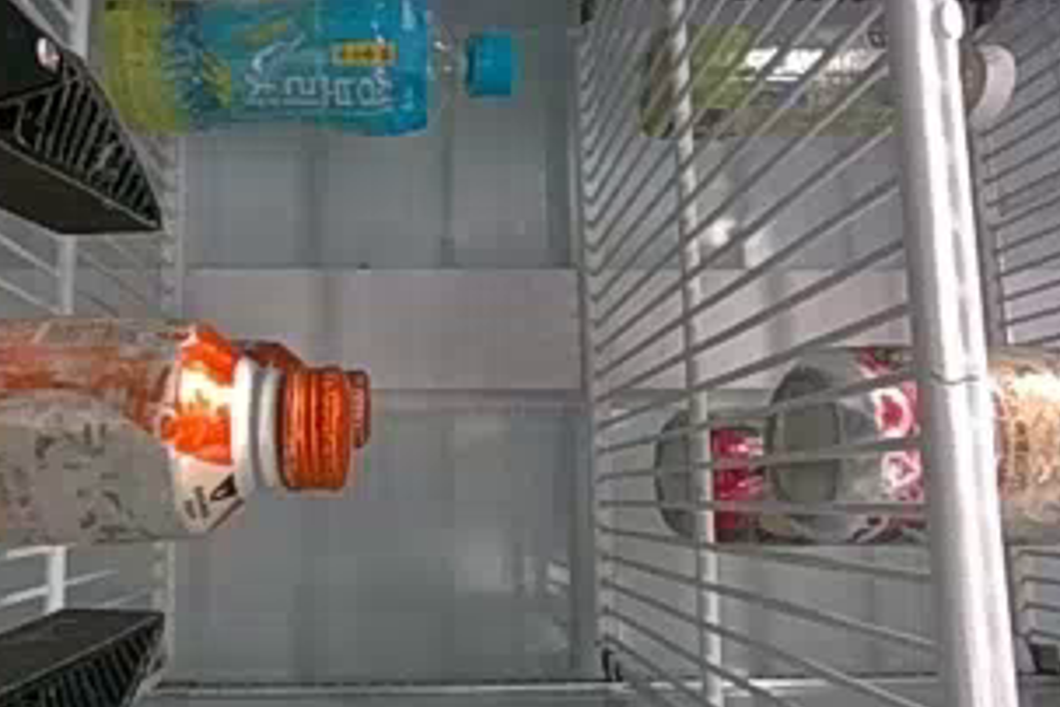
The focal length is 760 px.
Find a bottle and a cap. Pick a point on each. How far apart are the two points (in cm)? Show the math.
Bottle: pixel (54, 432), depth ≈ 19.9 cm
Cap: pixel (491, 47), depth ≈ 38.3 cm
Gap in the image plane ≈ 23.1 cm
Depth gap = 38.3 - 19.9 = 18.4 cm
Straight-line distance = √(gap in the image plane² + depth gap²) = √(23.1² + 18.4²) = 29.5 cm
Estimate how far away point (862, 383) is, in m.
0.213
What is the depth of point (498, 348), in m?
0.516
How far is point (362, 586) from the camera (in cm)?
50.7
